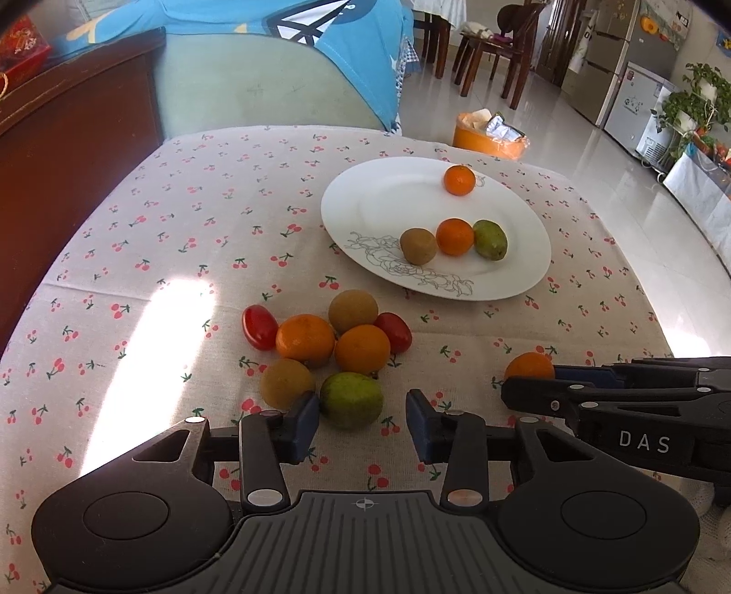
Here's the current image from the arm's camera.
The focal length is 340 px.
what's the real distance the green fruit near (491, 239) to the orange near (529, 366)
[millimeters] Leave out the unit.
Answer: 114
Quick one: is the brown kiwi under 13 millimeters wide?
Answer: No.
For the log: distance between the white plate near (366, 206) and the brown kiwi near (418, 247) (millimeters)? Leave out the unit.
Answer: 83
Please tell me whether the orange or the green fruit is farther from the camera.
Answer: green fruit
